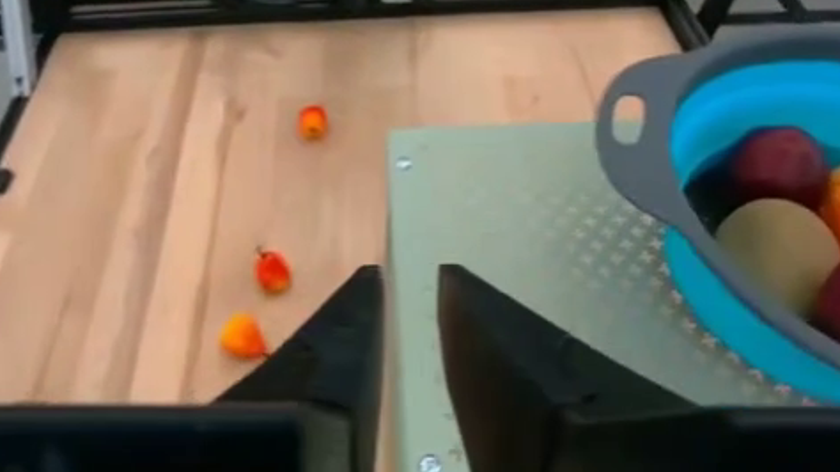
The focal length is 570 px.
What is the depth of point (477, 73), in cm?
62.2
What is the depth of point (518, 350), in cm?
7.0
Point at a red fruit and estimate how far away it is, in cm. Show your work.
Location: (777, 162)
Opposite edges: (775, 197), (783, 127)
Size in the image = sqrt((783 - 775)**2 + (197 - 127)**2) = 70 px
Physical size ~ 3.5 cm
Depth = focal length * physical size / size in the image = 570 * 3.5 / 70 = 28.5 cm
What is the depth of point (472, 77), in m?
0.619
